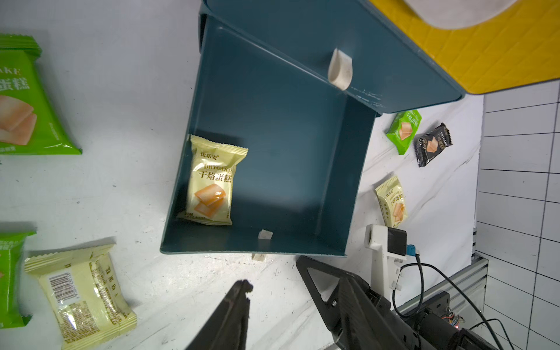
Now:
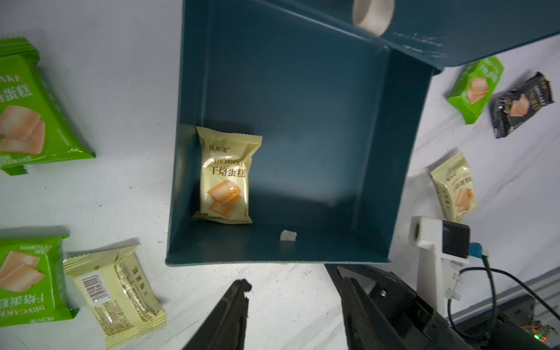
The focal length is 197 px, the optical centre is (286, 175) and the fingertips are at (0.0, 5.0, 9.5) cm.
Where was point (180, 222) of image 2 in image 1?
[169, 219]
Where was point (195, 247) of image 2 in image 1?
[183, 241]
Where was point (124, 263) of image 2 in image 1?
[99, 261]
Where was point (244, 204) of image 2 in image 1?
[227, 207]
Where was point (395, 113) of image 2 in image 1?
[349, 141]
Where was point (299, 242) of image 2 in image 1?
[273, 242]
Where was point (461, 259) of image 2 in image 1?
[401, 256]
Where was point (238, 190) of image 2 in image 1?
[223, 193]
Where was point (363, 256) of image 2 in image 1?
[325, 251]
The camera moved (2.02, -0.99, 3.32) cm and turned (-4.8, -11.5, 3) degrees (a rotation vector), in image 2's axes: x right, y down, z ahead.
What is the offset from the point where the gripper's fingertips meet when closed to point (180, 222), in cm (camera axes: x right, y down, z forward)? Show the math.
Same point in image 1: (169, 219)
Lens distortion: small
Without the rotation = (169, 219) rotated by (4.8, 11.5, -3) degrees = (220, 203)
Parallax in x = 220 - 180 = 40 px
Pixels from centre = 220 - 286 = -66 px
Depth = (focal length × move right - pixels from centre × move ahead) / parallax = (197 × 2.02 - (-66) × 3.32) / 40 = (397.94 - (-219.12)) / 40 = 617.06 / 40 = 15.4 cm
Right of the camera ≈ -8.4 cm
Down from the camera ≈ 3.5 cm
From the fingertips = (right, down, depth) - fingertips = (-8.4, 3.5, 15.4) - (0.0, 5.0, 9.5) = (-8.4, -1.5, 5.9) cm
If I closed now, would that point be between the fingertips? no
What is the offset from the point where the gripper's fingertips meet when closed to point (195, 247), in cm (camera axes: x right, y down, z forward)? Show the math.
Same point in image 1: (183, 241)
Lens distortion: small
Without the rotation = (183, 241) rotated by (4.8, 11.5, -3) degrees = (234, 223)
Parallax in x = 234 - 195 = 39 px
Pixels from centre = 234 - 286 = -52 px
Depth = (focal length × move right - pixels from centre × move ahead) / parallax = (197 × 2.02 - (-52) × 3.32) / 39 = (397.94 - (-172.64)) / 39 = 570.58 / 39 = 14.6 cm
Right of the camera ≈ -6.8 cm
Down from the camera ≈ 5.0 cm
From the fingertips = (right, down, depth) - fingertips = (-6.8, 5.0, 14.6) - (0.0, 5.0, 9.5) = (-6.8, 0.0, 5.1) cm
If I closed now, would that point be between the fingertips? no
